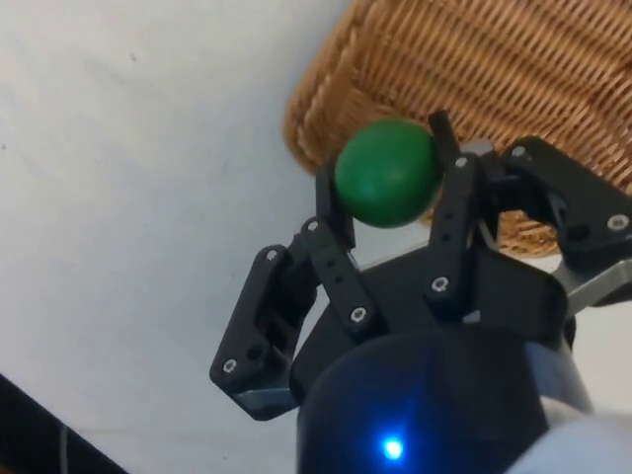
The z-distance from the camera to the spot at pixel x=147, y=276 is 18.1 in.
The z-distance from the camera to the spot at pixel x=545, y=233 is 13.9 in.
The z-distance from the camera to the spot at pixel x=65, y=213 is 16.5 in.
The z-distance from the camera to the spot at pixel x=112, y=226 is 16.8 in.
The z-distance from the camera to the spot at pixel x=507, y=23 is 12.0 in.
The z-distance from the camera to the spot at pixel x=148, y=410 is 23.3 in.
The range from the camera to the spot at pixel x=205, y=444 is 25.1 in.
